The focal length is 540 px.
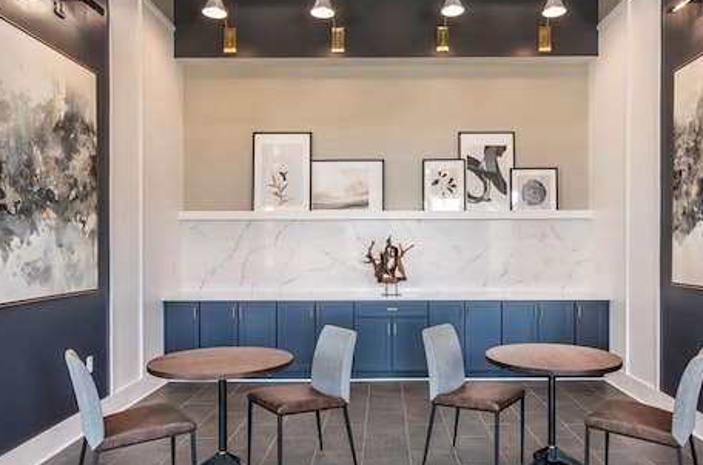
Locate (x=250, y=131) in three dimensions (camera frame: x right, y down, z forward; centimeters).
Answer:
(-111, -112, 613)

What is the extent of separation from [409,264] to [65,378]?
3.38 meters

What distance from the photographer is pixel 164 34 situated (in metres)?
5.53

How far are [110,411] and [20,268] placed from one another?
157 centimetres

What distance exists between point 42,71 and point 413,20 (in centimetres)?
345

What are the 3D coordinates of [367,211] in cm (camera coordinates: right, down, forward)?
(19, -23, 589)

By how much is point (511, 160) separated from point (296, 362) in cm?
313

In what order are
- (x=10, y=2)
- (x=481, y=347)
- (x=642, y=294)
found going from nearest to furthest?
(x=10, y=2) → (x=642, y=294) → (x=481, y=347)

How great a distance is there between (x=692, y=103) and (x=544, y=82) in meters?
2.34

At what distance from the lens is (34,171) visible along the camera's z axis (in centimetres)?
352

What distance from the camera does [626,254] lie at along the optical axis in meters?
4.78

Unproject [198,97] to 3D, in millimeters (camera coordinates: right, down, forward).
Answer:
(-1687, -1496, 6147)

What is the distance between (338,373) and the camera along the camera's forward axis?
3.39 m

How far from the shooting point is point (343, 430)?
4062 millimetres

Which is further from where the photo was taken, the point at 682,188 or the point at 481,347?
the point at 481,347

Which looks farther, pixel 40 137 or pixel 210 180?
pixel 210 180

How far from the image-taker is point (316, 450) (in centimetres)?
369

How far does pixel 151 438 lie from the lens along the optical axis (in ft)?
9.48

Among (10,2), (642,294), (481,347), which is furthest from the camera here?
(481,347)

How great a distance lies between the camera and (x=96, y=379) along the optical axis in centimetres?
423

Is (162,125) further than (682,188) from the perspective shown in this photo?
Yes

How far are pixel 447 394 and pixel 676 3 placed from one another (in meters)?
3.33

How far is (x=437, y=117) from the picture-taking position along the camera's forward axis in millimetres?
5995
